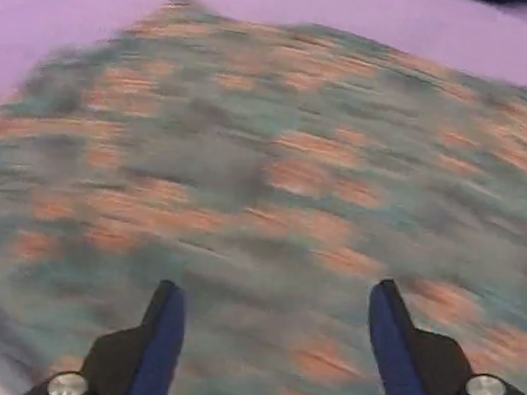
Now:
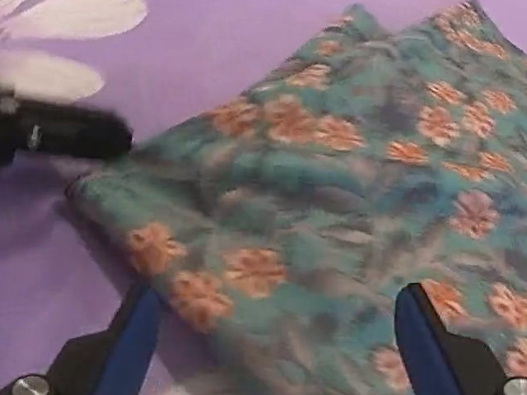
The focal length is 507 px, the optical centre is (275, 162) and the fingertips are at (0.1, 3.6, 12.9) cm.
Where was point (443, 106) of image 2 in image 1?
[105, 86]
